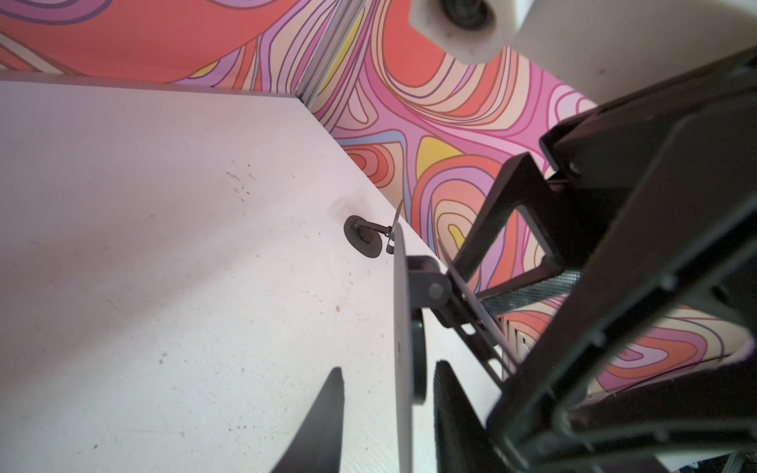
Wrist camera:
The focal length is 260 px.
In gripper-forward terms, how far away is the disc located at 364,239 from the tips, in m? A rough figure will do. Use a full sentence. The gripper's remaining advance to be level with the disc located at 364,239 is 0.35 m.
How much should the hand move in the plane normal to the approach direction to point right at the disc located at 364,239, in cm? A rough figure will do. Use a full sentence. Aligning the claw with the disc located at 364,239 in gripper coordinates takes 3 cm to the left and 13 cm down.
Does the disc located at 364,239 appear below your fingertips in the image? No.
